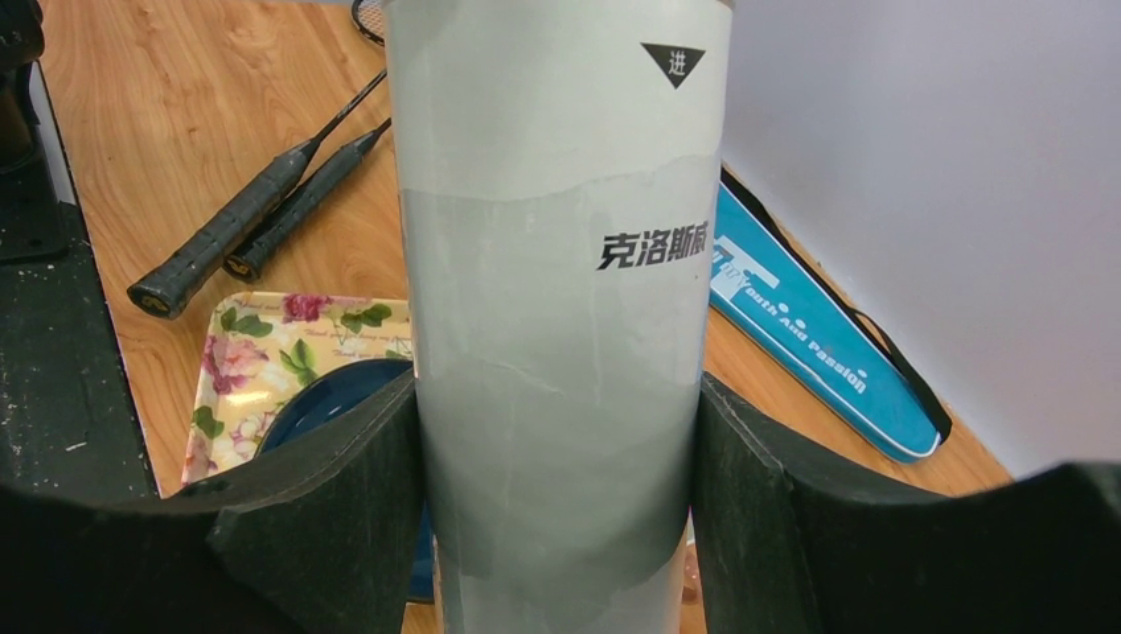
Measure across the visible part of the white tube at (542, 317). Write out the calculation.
Actual size ≈ 5.3 cm
Opposite edges: (414, 317), (705, 317)
Size in pixels = 705 - 414 = 291 px
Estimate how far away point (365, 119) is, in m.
0.568
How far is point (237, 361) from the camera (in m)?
0.375
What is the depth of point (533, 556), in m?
0.104
